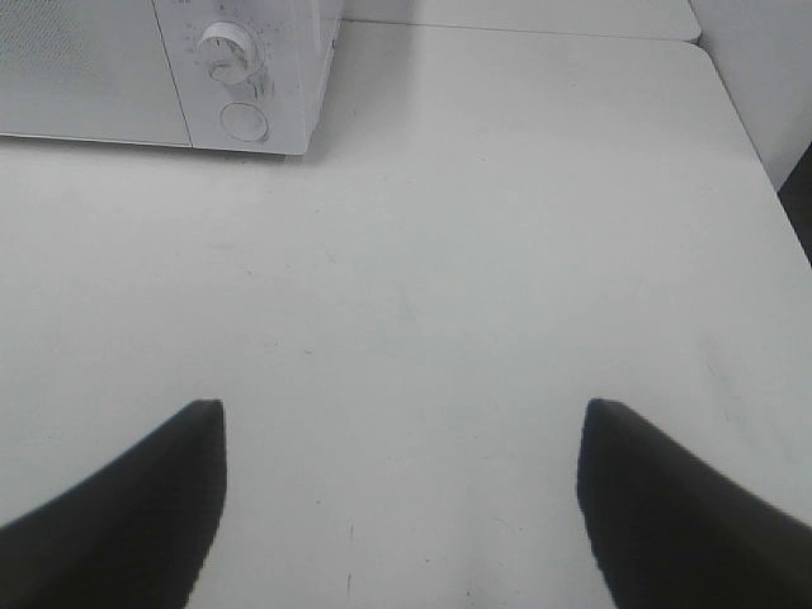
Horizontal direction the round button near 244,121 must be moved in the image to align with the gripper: right.
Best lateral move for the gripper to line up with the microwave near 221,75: left.
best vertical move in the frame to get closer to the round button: up
